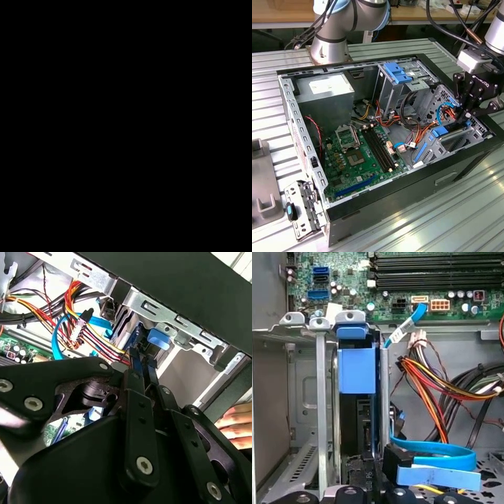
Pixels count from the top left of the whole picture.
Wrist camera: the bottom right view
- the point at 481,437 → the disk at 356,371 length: 21.8 cm
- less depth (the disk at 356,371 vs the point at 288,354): The disk at 356,371
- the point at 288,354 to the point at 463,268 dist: 20.7 cm
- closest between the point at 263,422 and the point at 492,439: The point at 263,422
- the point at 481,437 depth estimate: 33.0 cm
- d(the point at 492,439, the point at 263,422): 24.4 cm
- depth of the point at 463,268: 29.6 cm
